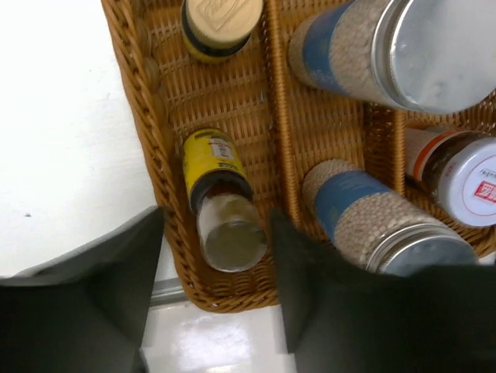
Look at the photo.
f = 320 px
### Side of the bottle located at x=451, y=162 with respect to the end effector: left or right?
right

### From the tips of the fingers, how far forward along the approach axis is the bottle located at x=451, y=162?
~6.4 cm

